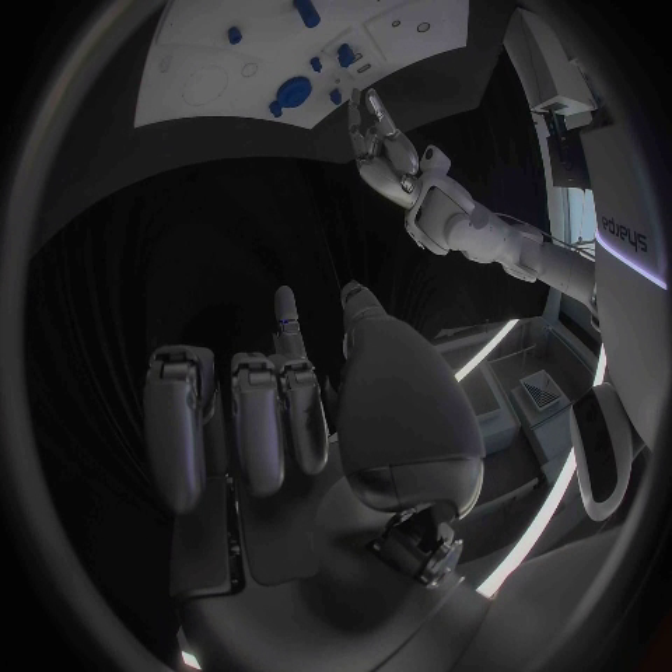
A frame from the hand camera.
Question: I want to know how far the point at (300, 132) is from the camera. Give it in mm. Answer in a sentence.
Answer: That's 357 millimeters.

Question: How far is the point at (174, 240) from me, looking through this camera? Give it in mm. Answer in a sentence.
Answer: That's 515 millimeters.

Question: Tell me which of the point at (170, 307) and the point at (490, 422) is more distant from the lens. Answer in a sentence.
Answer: The point at (490, 422) is further.

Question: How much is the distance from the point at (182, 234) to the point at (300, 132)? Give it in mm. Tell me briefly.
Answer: About 500 millimeters.

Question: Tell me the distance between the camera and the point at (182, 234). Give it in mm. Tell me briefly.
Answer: 516 millimeters.

